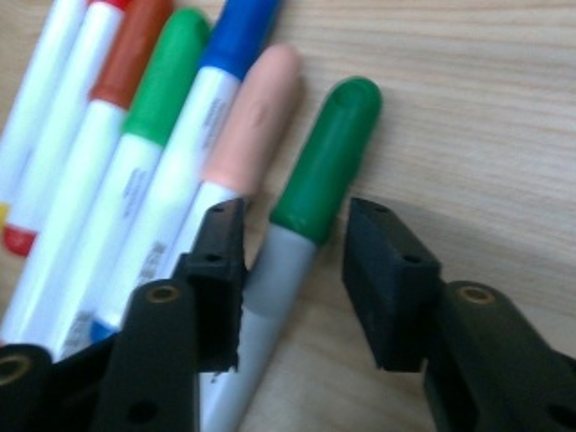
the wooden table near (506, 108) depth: 4 inches
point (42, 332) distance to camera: 4 inches
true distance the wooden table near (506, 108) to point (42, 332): 6 inches
